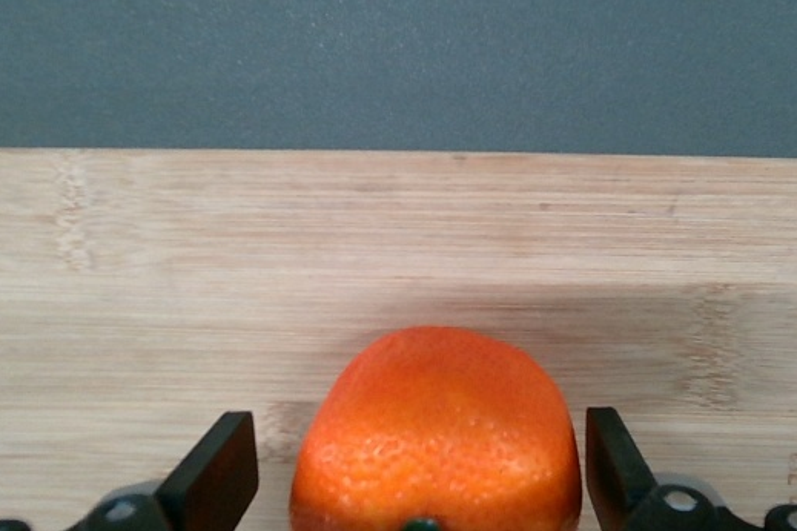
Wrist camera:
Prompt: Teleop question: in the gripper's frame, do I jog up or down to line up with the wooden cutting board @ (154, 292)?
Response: It's up in the gripper's frame.

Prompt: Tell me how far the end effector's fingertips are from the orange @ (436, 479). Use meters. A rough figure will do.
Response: I estimate 0.05 m.

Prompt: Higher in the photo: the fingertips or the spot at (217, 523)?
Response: The fingertips are higher in the photo.

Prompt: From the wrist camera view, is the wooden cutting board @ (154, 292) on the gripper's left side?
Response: Yes.

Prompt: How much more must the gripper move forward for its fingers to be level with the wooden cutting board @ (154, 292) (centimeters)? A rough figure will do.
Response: Roughly 1 cm ahead of the tips.

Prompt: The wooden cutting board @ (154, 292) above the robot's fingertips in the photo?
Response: Yes.

